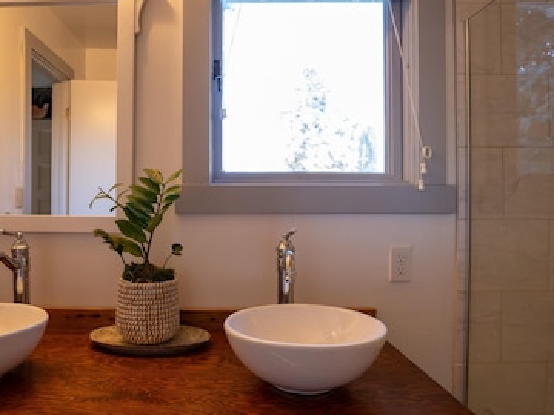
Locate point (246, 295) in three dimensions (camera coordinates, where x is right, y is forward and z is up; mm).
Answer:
(-106, 1184, -277)

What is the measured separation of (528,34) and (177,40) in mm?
1076

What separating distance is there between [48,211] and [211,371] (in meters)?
0.70

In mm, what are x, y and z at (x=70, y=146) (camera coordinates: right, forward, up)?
(-642, 1076, 187)

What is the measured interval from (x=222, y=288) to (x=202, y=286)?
0.21ft

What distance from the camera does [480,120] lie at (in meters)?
1.32

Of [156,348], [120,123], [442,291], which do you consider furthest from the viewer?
[442,291]

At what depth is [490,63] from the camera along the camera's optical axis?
1320mm

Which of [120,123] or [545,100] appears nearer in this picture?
[120,123]

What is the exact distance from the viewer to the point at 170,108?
1.15 m

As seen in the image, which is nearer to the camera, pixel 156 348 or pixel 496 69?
pixel 156 348

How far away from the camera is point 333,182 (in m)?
1.31

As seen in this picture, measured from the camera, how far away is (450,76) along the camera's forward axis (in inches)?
51.6

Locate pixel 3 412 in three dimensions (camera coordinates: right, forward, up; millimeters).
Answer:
(-494, 603, -372)

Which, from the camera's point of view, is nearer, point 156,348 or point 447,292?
point 156,348

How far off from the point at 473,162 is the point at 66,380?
1299mm

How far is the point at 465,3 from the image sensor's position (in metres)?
1.32

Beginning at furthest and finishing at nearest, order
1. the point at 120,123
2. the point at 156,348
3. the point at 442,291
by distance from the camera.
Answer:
the point at 442,291
the point at 120,123
the point at 156,348

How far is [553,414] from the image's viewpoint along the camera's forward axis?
134 cm

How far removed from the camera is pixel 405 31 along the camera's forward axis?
1.36 metres

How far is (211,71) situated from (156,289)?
0.71m

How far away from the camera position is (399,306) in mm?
1268

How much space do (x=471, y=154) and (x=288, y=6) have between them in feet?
2.47
